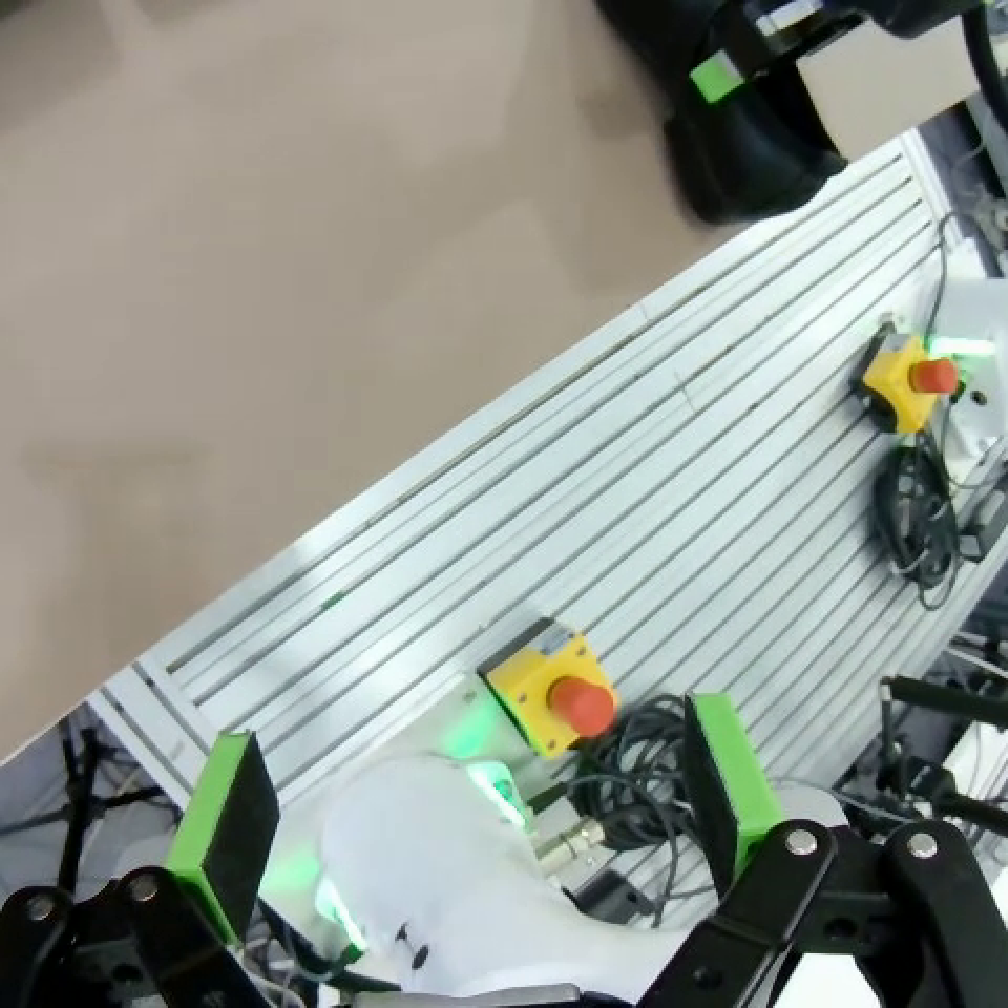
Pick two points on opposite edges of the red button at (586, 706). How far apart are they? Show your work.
Physical size: about 5.1 cm
Endpoints: (557, 680), (609, 726)
Size in pixels = sqrt((609 - 557)^2 + (726 - 680)^2) = 69 px
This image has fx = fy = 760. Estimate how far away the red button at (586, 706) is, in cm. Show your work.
Distance from the camera = focal length * physical size / size in pixels = 760 * 5.1 / 69 = 56.2 cm
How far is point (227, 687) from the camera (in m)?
0.52
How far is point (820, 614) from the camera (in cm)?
74.0
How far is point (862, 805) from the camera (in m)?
0.75
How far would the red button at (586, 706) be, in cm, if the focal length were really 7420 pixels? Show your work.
Distance from the camera = focal length * physical size / size in pixels = 7420 * 5.1 / 69 = 548.4 cm
